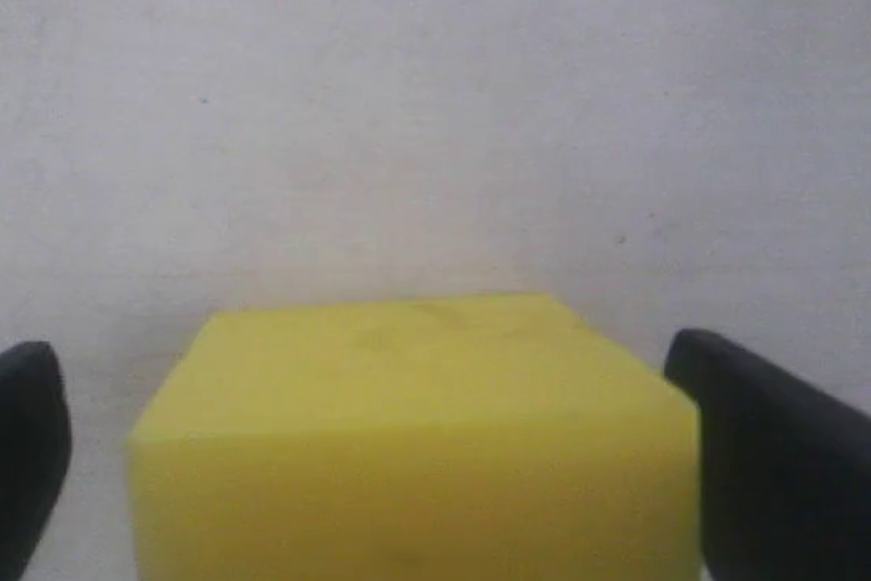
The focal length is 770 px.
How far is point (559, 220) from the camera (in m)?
0.131
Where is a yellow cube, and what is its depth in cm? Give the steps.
Pixel: (455, 480)
Edge pixels: (131, 479), (696, 479)
Size in the image = 696 - 131 = 565 px
Physical size ~ 5.3 cm
Depth = focal length * physical size / size in the image = 770 * 5.3 / 565 = 7.2 cm
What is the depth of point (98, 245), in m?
0.129
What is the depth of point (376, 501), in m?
0.073
